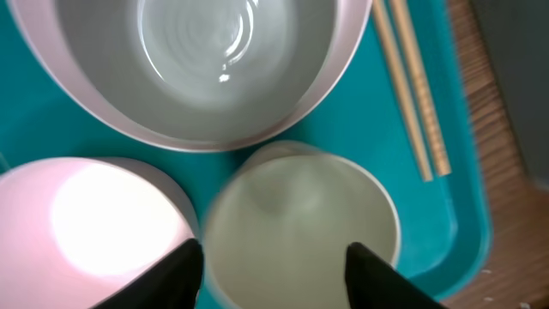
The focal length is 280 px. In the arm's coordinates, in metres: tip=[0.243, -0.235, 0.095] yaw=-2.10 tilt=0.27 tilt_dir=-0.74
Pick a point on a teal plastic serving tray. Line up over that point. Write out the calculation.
Teal plastic serving tray: pixel (353, 127)
Spot straight below the gripper: (267, 190)
Error right in the picture ≈ 0.057 m
Error up in the picture ≈ 0.035 m
Picture right, in the arm's axes = (cos(yaw), sin(yaw)) = (cos(-2.10), sin(-2.10)) = (-0.505, -0.863)
Picture up, in the arm's axes = (-sin(yaw), cos(yaw)) = (0.863, -0.505)
Move = error right * picture right + error up * picture up = 0.057 * (-0.505, -0.863) + 0.035 * (0.863, -0.505) = (0.001, -0.067) m
Target = tip + move = (0.243, -0.235) + (0.001, -0.067) = (0.244, -0.302) m
Distance to move = sqrt(0.001^2 + (-0.067)^2) = 0.067 m
Lined up before the move (within 0.02 m)? 0.067 >= 0.02, so no
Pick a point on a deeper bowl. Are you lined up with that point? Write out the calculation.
Deeper bowl: pixel (82, 33)
Spot straight below the gripper: (267, 190)
Error right in the picture ≈ -0.084 m
Error up in the picture ≈ 0.080 m
Picture right, in the arm's axes = (cos(yaw), sin(yaw)) = (cos(-2.10), sin(-2.10)) = (-0.505, -0.863)
Picture up, in the arm's axes = (-sin(yaw), cos(yaw)) = (0.863, -0.505)
Move = error right * picture right + error up * picture up = -0.084 * (-0.505, -0.863) + 0.080 * (0.863, -0.505) = (0.111, 0.032) m
Target = tip + move = (0.243, -0.235) + (0.111, 0.032) = (0.354, -0.203) m
Distance to move = sqrt(0.111^2 + 0.032^2) = 0.116 m
Lined up (within 0.02 m)? 0.116 >= 0.02, so no
